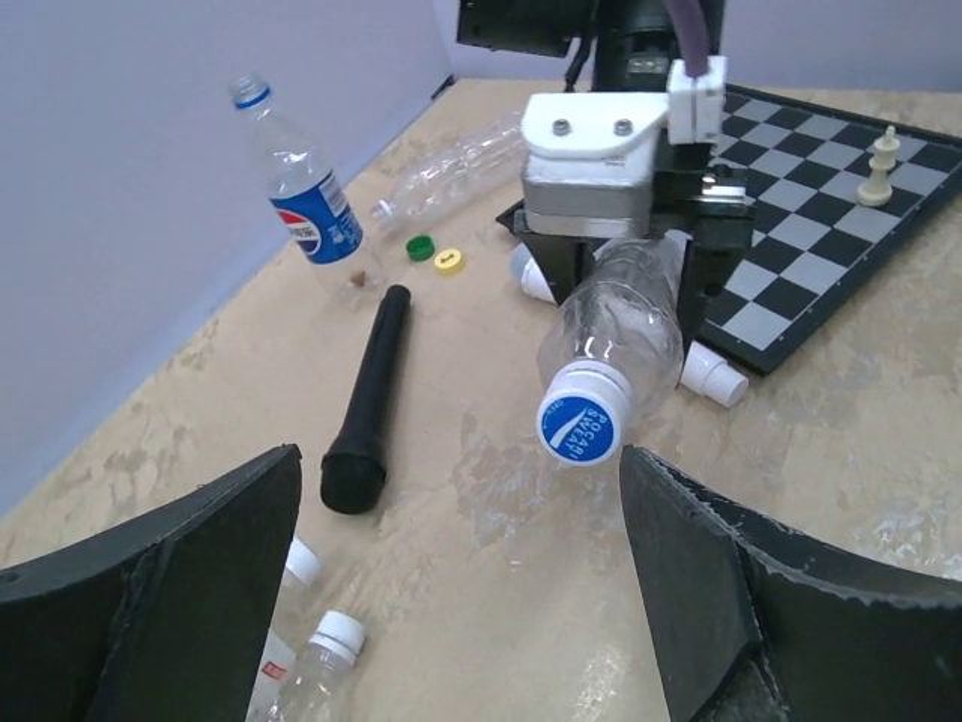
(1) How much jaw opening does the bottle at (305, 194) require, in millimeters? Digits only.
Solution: 58
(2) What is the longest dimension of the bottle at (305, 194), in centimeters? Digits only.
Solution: 21
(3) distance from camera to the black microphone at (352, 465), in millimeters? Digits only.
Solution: 423
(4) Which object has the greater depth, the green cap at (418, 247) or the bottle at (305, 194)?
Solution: green cap
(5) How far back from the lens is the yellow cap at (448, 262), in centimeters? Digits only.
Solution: 60
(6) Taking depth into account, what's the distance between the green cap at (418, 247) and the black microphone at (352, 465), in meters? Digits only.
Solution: 0.29
